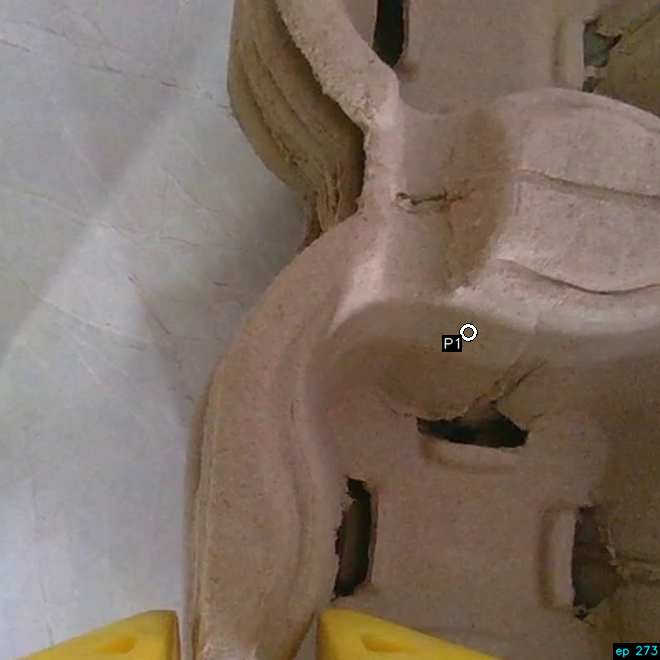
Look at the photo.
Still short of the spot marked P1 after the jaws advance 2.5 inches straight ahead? no
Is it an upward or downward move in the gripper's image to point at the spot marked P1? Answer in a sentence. The gripper, to aim squarely at the spot marked P1, must move in the image up.
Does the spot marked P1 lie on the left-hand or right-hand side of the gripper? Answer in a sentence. To grasp the spot marked P1, the jaws have to slide right.
